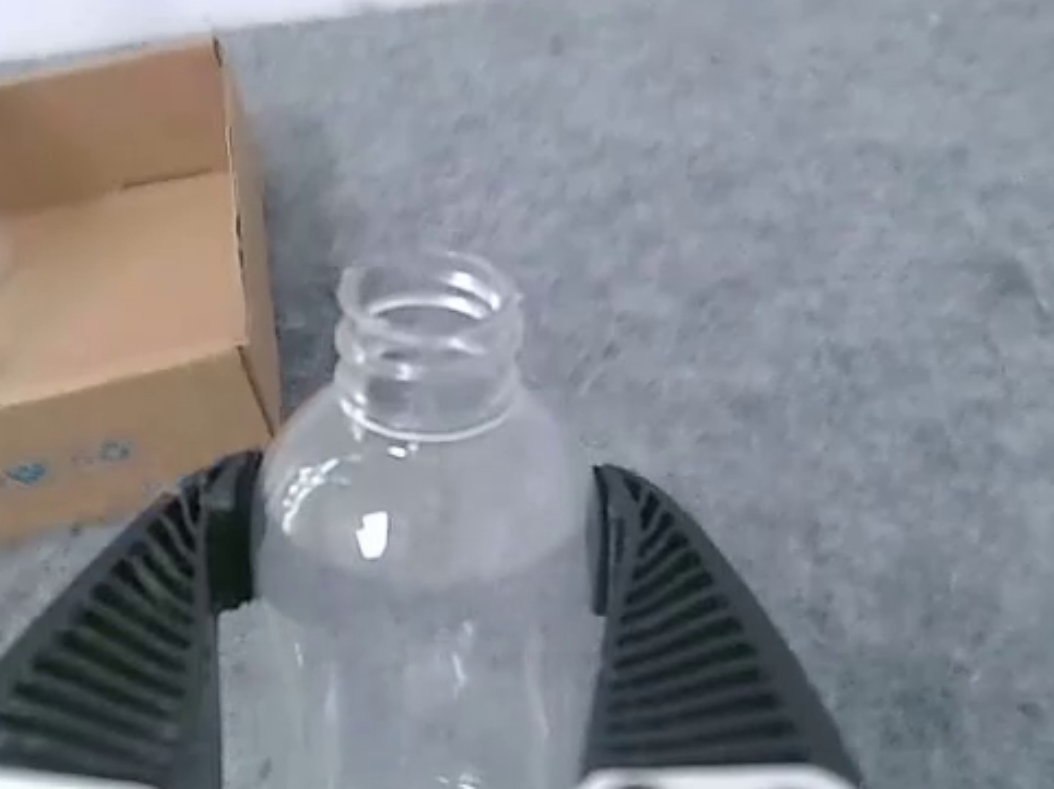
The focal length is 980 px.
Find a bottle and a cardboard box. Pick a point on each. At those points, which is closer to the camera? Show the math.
Bottle: pixel (425, 573), depth ≈ 11.5 cm
Cardboard box: pixel (127, 339), depth ≈ 32.5 cm
Depths: 11.5 < 32.5
Closer: bottle
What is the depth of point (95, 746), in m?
0.080
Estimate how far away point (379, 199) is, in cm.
36.4
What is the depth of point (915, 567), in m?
0.238
